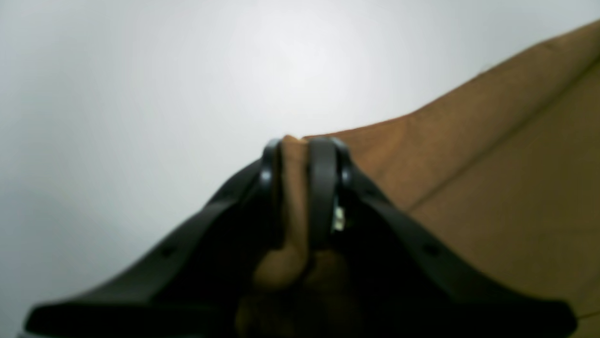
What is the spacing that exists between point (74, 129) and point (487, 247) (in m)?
0.211

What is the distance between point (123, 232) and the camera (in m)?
0.127

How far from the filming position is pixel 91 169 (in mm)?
124

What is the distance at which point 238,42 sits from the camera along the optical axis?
113 mm

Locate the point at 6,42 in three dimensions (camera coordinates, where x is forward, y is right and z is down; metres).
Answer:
(0.117, -0.134, -0.058)

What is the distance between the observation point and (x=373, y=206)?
0.257 feet

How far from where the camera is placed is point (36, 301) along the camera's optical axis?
0.136 meters

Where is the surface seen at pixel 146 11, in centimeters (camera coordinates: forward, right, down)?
(11.3, -6.7, -6.8)

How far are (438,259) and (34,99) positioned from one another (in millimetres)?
177

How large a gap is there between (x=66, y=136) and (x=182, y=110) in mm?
60

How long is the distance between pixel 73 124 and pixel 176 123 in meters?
0.051

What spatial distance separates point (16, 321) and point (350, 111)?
20.7 cm

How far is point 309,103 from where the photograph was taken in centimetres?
11.6

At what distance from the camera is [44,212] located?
12.9 cm

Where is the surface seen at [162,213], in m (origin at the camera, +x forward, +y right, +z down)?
(0.123, -0.065, 0.021)

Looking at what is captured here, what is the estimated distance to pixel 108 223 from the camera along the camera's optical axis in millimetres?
127

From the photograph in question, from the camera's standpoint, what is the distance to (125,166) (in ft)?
0.400
